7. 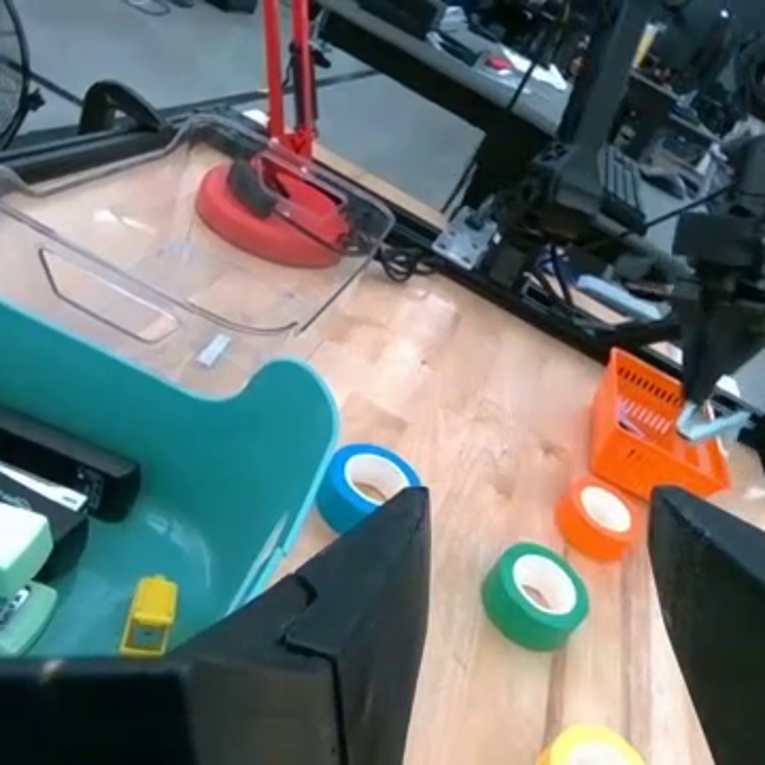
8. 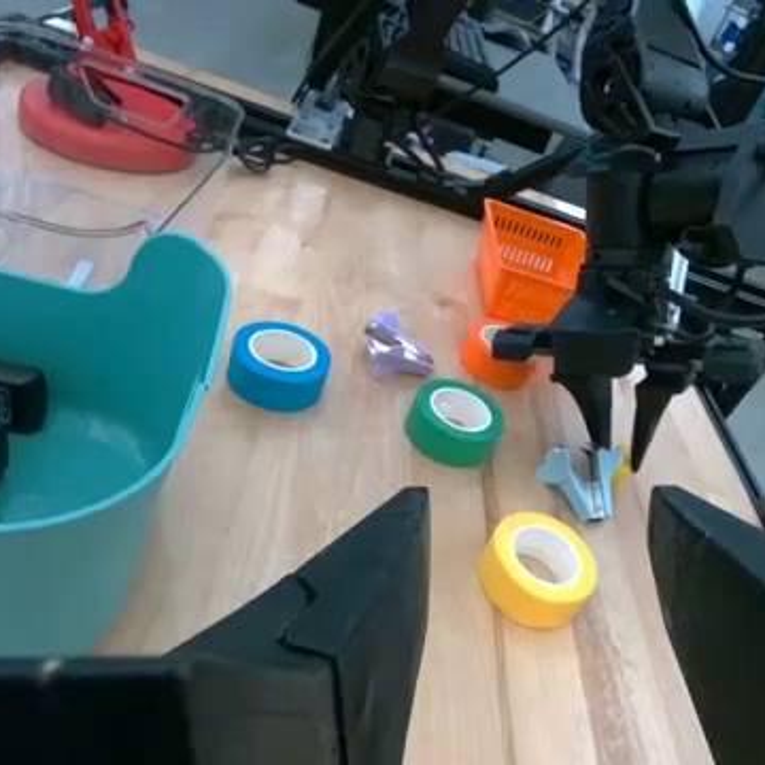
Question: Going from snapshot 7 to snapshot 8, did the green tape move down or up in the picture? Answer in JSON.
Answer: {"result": "up"}

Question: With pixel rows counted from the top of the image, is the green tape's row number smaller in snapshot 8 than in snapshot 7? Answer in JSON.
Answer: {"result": "yes"}

